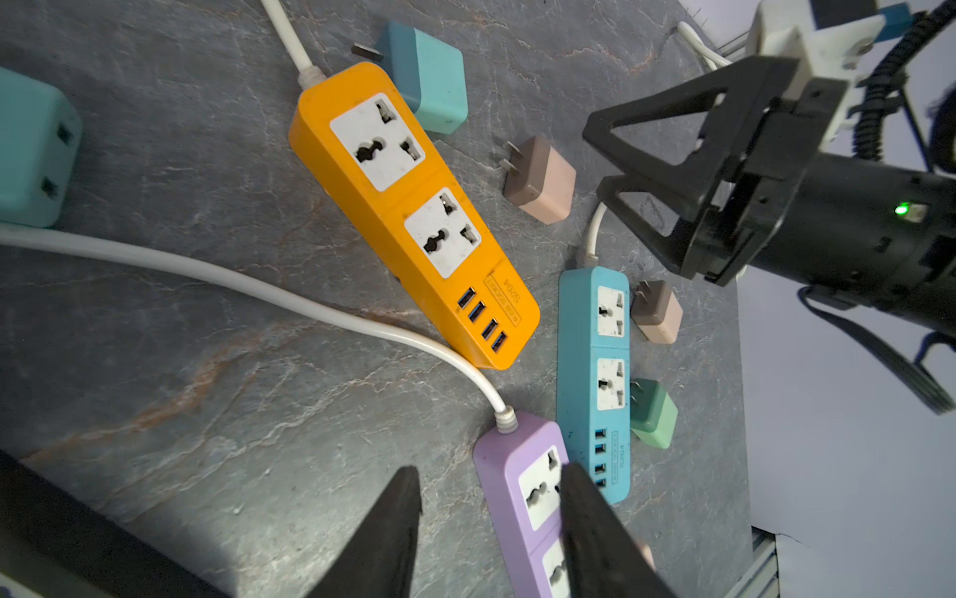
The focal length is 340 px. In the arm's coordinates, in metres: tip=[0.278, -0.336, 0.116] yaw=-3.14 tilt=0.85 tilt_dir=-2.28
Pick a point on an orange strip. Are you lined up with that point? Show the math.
Orange strip: at (414, 207)
Spot straight below the gripper: (363, 423)
Offset right in the image: about 0.008 m
Offset up in the image: about 0.100 m
Image right, in the arm's axes = (cos(yaw), sin(yaw)) = (cos(-3.14), sin(-3.14)) = (-1.000, -0.002)
Image up, in the arm's axes = (-sin(yaw), cos(yaw)) = (0.002, -1.000)
Move = offset right * image right + offset up * image up = 0.008 * (-1.000, -0.002) + 0.100 * (0.002, -1.000) = (-0.008, -0.100) m
Goal = tip + move = (0.278, -0.336) + (-0.008, -0.100) = (0.270, -0.436) m
Length of the move = sqrt((-0.008)^2 + (-0.100)^2) = 0.100 m
Lined up (within 0.02 m)? 0.100 >= 0.02, so no
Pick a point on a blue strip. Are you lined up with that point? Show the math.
Blue strip: at (593, 373)
Spot straight below the gripper: (363, 423)
Offset right in the image: about 0.147 m
Offset up in the image: about 0.020 m
Image right, in the arm's axes = (cos(yaw), sin(yaw)) = (cos(-3.14), sin(-3.14)) = (-1.000, -0.002)
Image up, in the arm's axes = (-sin(yaw), cos(yaw)) = (0.002, -1.000)
Move = offset right * image right + offset up * image up = 0.147 * (-1.000, -0.002) + 0.020 * (0.002, -1.000) = (-0.147, -0.020) m
Goal = tip + move = (0.278, -0.336) + (-0.147, -0.020) = (0.131, -0.356) m
Length of the move = sqrt((-0.147)^2 + (-0.020)^2) = 0.148 m
Lined up (within 0.02 m)? 0.148 >= 0.02, so no
